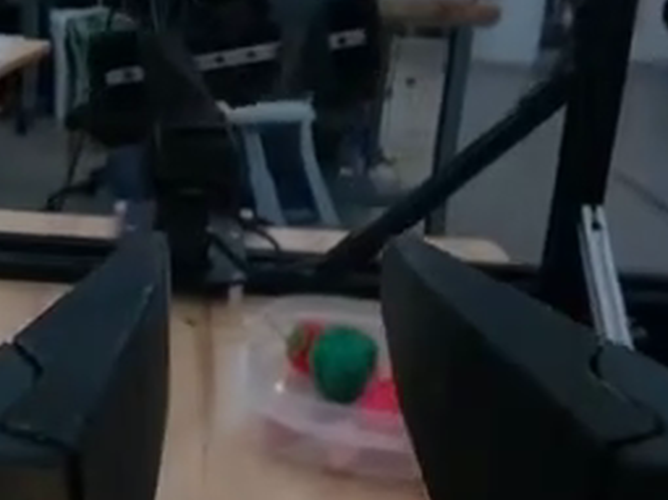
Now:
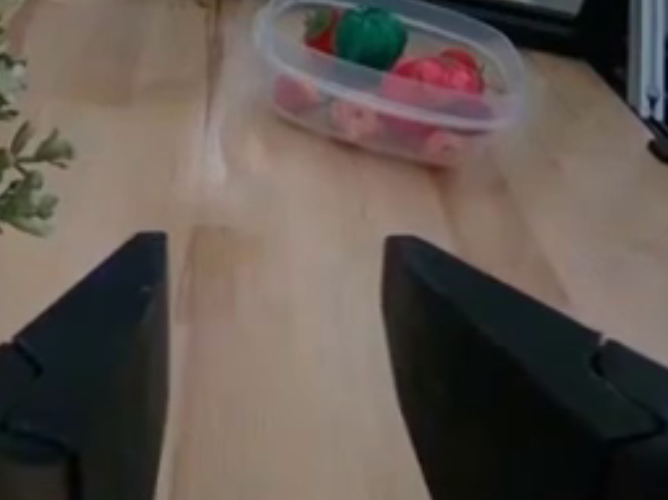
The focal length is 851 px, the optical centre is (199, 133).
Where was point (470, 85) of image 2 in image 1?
hidden
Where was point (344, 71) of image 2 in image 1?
[319, 411]
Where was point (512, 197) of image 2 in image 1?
out of view
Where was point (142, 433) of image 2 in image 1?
on the gripper
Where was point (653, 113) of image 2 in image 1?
hidden
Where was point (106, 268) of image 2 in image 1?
on the gripper
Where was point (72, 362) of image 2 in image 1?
on the gripper
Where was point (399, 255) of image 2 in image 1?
on the gripper
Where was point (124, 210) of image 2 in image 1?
out of view
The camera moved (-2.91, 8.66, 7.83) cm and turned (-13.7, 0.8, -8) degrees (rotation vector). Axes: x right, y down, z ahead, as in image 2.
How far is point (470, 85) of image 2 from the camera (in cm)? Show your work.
Same point in image 1: hidden, so can't triangulate
Depth ≈ 51.9 cm
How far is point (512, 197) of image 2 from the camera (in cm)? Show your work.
Same point in image 1: out of view, so can't triangulate
Depth ≈ 49.0 cm
